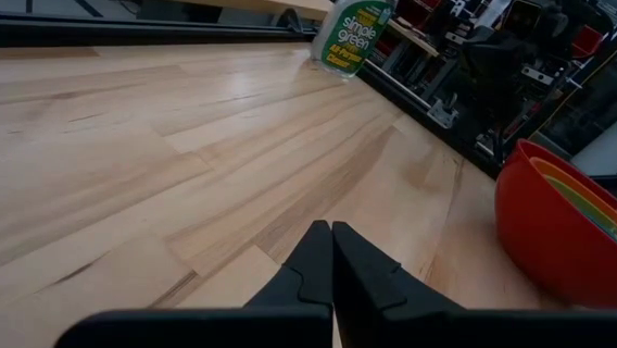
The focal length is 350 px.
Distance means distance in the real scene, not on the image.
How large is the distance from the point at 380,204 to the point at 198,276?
0.233 m

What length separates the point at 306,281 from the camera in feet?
0.222

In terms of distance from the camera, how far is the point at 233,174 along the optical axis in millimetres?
311

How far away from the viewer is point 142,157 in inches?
10.76

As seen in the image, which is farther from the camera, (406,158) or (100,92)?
(406,158)

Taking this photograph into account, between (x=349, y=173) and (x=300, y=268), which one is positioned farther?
(x=349, y=173)

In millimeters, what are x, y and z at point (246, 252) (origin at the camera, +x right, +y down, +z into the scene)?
(-45, 57, 253)

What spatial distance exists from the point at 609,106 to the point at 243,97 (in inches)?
197.81

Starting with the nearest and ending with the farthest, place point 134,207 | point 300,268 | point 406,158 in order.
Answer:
point 300,268
point 134,207
point 406,158

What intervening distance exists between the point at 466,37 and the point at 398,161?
0.741 ft

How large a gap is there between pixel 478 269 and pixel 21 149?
0.433 metres

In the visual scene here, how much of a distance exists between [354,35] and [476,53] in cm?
22.1

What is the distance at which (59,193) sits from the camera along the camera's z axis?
0.216m

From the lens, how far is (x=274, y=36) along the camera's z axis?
2.076 ft

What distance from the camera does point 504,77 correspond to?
0.500 metres

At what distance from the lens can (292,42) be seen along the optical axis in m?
0.690

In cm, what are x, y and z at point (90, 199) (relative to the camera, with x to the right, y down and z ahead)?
(-14.0, 1.6, 22.3)

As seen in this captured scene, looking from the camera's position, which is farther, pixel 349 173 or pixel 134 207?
pixel 349 173

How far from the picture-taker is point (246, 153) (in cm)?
34.2

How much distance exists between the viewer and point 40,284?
0.174 meters

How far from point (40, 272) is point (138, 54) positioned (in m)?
0.274

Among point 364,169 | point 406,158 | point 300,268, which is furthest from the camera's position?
point 406,158

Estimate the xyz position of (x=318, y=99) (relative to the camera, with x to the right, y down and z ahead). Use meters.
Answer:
(0.016, -0.113, 0.538)
